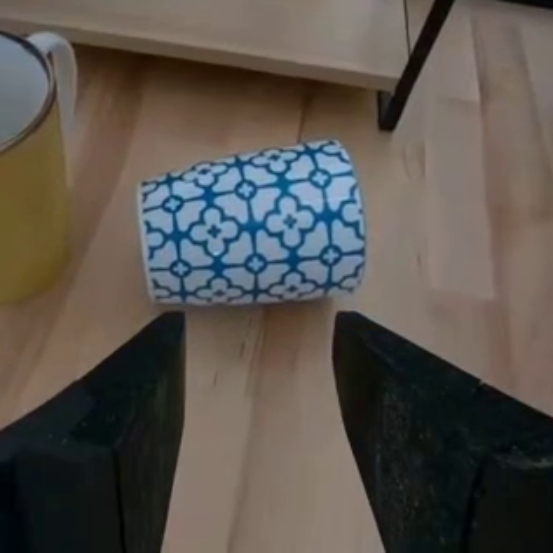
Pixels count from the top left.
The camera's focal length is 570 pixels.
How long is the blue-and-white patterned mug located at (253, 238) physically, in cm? It comes to about 10.5 centimeters.
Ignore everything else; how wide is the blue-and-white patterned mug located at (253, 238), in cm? Something like 7.5 centimeters.
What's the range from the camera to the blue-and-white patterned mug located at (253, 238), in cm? The camera is 26.5 centimeters from the blue-and-white patterned mug located at (253, 238).
